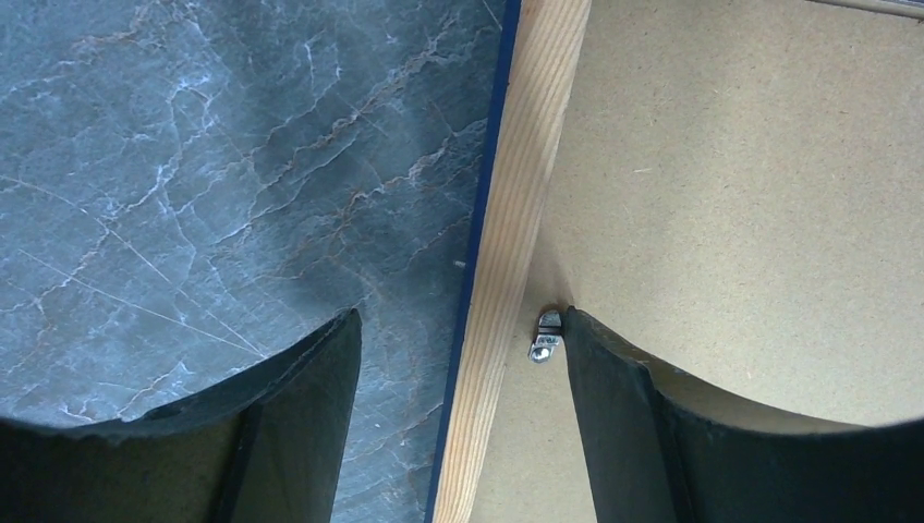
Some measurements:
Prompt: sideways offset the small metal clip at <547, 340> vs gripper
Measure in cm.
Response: right by 2.9

